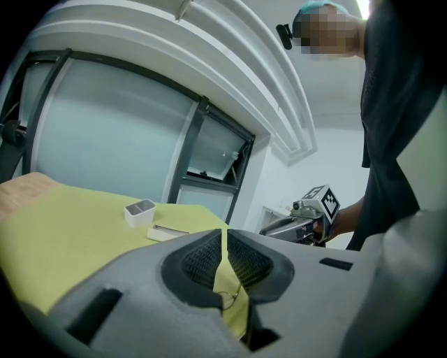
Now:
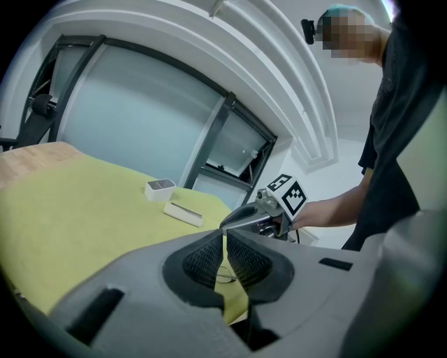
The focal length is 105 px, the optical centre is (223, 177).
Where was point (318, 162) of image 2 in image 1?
[298, 154]
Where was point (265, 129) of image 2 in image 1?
[242, 129]
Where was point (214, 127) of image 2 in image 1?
[190, 134]
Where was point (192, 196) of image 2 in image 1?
[177, 212]
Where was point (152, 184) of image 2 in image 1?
[131, 209]
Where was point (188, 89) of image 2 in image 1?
[159, 98]
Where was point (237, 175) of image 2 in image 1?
[221, 178]
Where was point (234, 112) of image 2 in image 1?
[209, 116]
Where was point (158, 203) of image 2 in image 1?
[141, 229]
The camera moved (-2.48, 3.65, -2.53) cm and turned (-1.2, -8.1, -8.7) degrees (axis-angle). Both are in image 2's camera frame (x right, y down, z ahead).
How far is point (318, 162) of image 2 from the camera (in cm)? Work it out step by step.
Match in image 1: (298, 154)
Lens distortion: too large to triangulate
Depth: about 161.8 cm
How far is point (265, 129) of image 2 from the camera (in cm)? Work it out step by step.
Match in image 1: (242, 129)
Lens distortion: too large to triangulate
Depth: about 130.8 cm
